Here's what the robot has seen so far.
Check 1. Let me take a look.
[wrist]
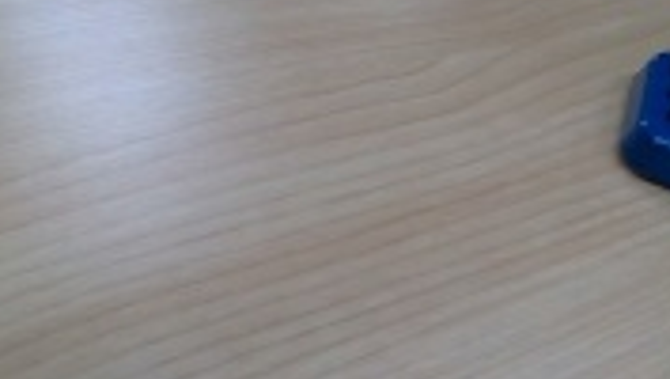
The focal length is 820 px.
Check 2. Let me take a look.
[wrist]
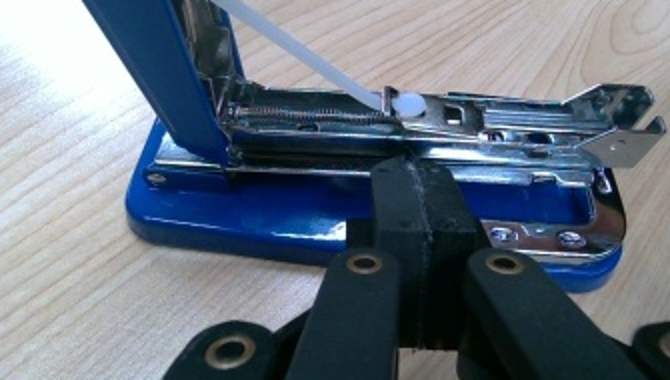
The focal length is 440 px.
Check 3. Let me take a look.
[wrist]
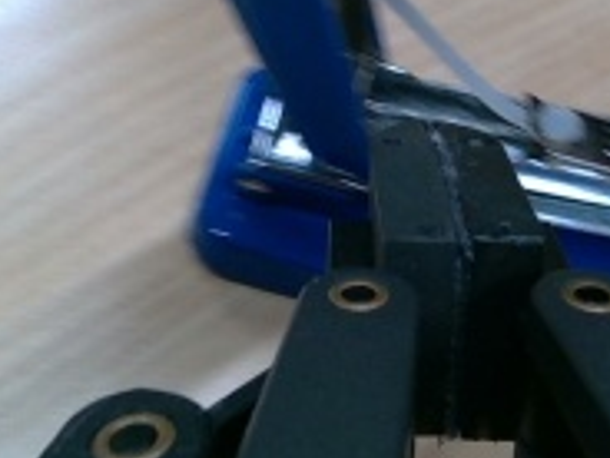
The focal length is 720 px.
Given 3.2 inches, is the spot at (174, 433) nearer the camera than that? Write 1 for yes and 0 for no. 1
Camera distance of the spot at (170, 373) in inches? 5.0
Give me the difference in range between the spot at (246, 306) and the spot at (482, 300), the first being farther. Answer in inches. 2.7
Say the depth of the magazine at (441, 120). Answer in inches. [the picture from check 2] 4.1
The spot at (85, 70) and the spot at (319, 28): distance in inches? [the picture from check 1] 2.8
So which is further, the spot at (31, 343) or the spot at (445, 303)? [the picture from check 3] spot at (31, 343)
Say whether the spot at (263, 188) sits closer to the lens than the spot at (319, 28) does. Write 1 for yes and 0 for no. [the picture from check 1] 1
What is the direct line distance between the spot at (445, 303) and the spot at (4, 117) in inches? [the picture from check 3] 4.6
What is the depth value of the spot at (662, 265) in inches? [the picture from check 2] 4.8
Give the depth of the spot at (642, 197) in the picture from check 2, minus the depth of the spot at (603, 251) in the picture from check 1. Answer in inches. -2.4
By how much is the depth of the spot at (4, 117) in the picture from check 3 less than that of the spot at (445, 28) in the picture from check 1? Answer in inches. 4.2
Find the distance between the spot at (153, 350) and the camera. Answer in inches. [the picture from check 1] 6.1
